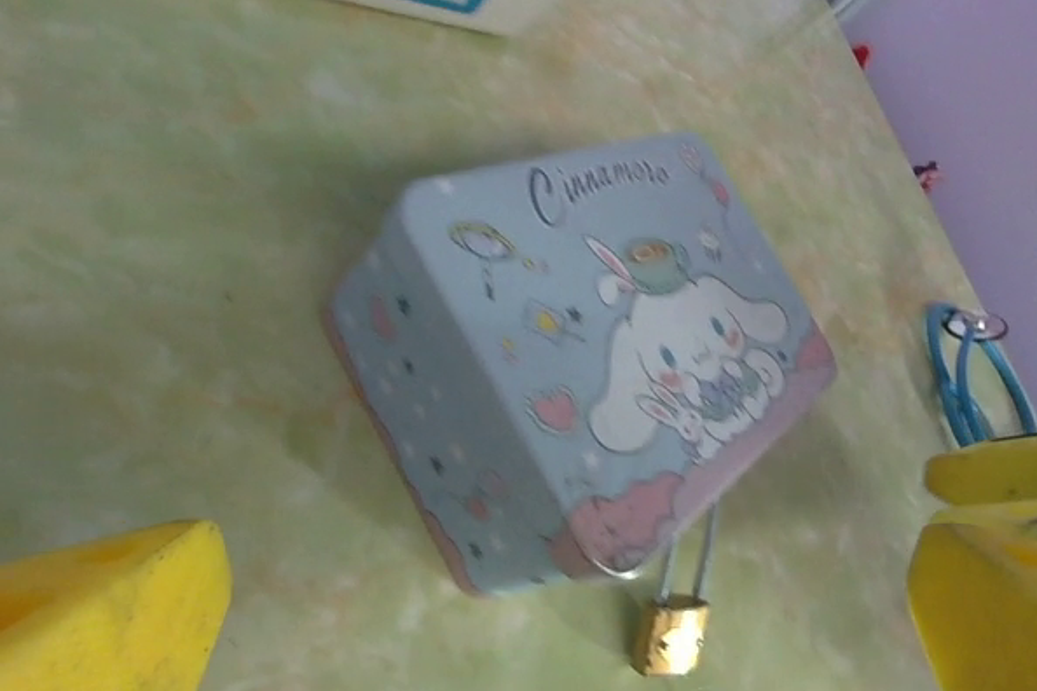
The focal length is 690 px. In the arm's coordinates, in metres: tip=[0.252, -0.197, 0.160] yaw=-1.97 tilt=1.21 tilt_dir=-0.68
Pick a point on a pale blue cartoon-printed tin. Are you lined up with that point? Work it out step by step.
Pale blue cartoon-printed tin: pixel (576, 339)
Going straight down, the gripper lands at: (264, 638)
Offset right in the picture ≈ 0.054 m
Offset up in the picture ≈ 0.083 m
Picture right, in the arm's axes = (cos(yaw), sin(yaw)) = (cos(-1.97), sin(-1.97)) = (-0.389, -0.921)
Picture up, in the arm's axes = (-sin(yaw), cos(yaw)) = (0.921, -0.389)
Move = offset right × picture right + offset up × picture up = 0.054 × (-0.389, -0.921) + 0.083 × (0.921, -0.389) = (0.055, -0.082) m
New position = tip + move = (0.252, -0.197) + (0.055, -0.082) = (0.307, -0.279) m
Length of the move = √(0.055² + (-0.082)²) = 0.099 m
Lined up (within 0.02 m)? 0.099 ≥ 0.02, so no
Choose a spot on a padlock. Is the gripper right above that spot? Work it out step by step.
Padlock: pixel (673, 623)
Going straight down, the gripper lands at: (264, 638)
Offset right in the picture ≈ 0.140 m
Offset up in the picture ≈ 0.017 m
Picture right, in the arm's axes = (cos(yaw), sin(yaw)) = (cos(-1.97), sin(-1.97)) = (-0.389, -0.921)
Picture up, in the arm's axes = (-sin(yaw), cos(yaw)) = (0.921, -0.389)
Move = offset right × picture right + offset up × picture up = 0.140 × (-0.389, -0.921) + 0.017 × (0.921, -0.389) = (-0.039, -0.136) m
New position = tip + move = (0.252, -0.197) + (-0.039, -0.136) = (0.213, -0.333) m
Length of the move = √((-0.039)² + (-0.136)²) = 0.141 m
Lined up (within 0.02 m)? 0.141 ≥ 0.02, so no
